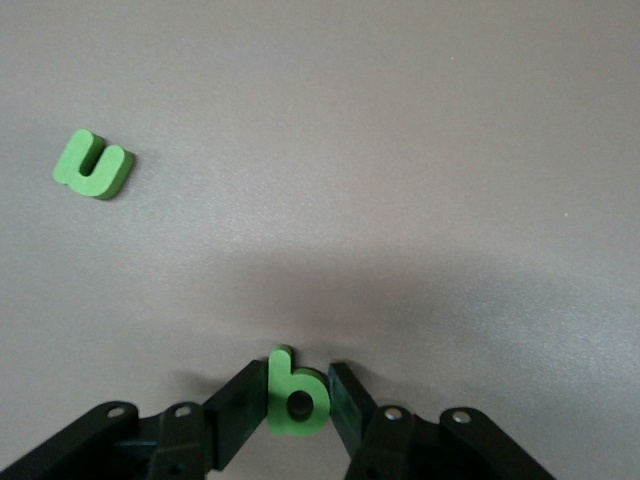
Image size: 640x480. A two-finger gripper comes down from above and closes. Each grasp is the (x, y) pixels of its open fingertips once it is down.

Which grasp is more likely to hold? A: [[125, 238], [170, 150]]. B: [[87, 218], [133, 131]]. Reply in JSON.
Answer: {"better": "B", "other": "misses"}

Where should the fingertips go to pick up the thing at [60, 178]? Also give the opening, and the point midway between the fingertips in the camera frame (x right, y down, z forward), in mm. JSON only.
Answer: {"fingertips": [[49, 143], [146, 193]], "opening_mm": 47, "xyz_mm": [-94, -32, 161]}

